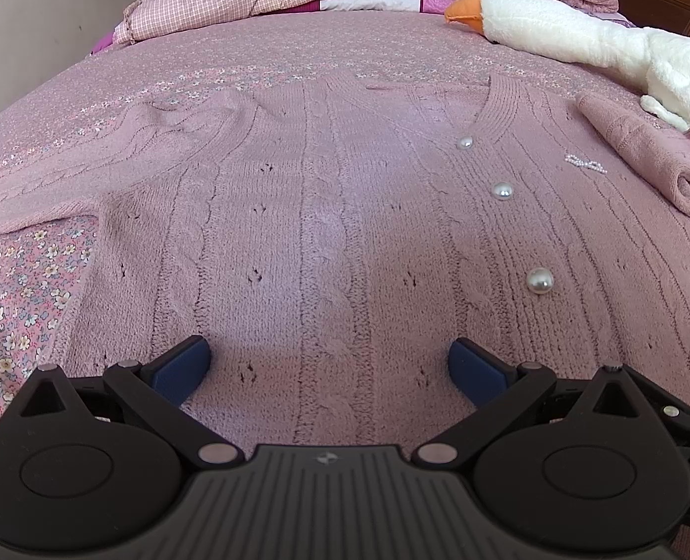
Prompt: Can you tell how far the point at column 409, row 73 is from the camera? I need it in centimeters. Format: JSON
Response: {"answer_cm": 37.7}

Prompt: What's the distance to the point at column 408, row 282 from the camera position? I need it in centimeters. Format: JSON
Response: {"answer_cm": 16.5}

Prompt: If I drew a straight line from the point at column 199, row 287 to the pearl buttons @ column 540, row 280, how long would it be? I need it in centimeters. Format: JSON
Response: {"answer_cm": 16.2}

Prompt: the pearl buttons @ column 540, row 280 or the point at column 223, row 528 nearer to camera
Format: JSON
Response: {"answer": "point at column 223, row 528"}

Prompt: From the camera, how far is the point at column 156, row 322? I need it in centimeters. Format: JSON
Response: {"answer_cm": 15.1}

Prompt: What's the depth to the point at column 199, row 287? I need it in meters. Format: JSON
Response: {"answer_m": 0.165}

